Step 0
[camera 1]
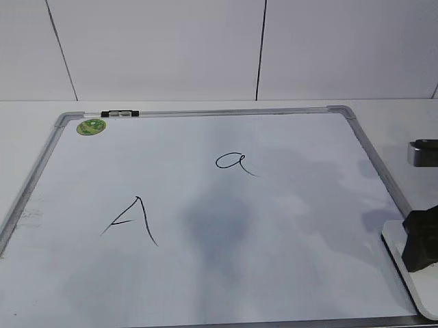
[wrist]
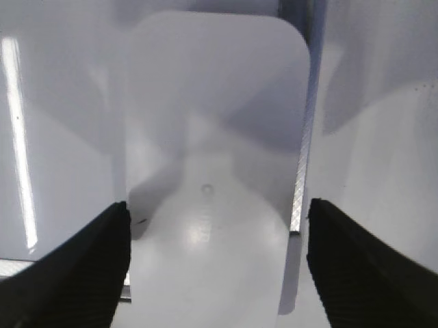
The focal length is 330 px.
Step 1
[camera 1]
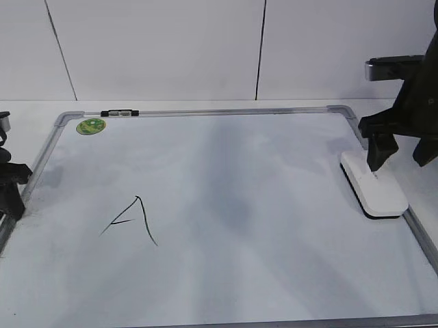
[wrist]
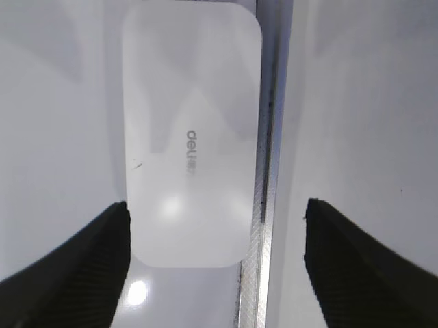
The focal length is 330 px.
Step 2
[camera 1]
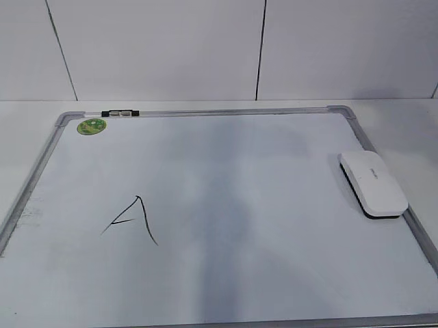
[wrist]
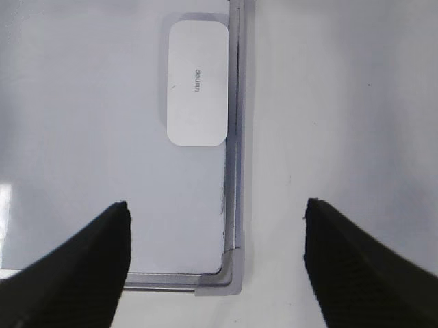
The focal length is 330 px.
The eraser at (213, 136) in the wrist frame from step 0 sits 116 mm from the camera.
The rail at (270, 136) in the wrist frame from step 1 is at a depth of 200 mm.
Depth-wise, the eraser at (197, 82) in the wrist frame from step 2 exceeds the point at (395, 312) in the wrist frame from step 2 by 285 mm.
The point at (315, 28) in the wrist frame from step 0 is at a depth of 141 mm.
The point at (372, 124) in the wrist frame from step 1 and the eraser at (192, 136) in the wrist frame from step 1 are 110 mm apart.
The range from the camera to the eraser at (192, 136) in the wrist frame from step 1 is 171 mm.
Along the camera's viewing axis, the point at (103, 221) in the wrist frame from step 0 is 100 mm out.
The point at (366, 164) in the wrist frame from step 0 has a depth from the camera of 162 mm.
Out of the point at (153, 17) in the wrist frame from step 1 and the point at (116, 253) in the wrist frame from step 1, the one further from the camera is the point at (153, 17) in the wrist frame from step 1.
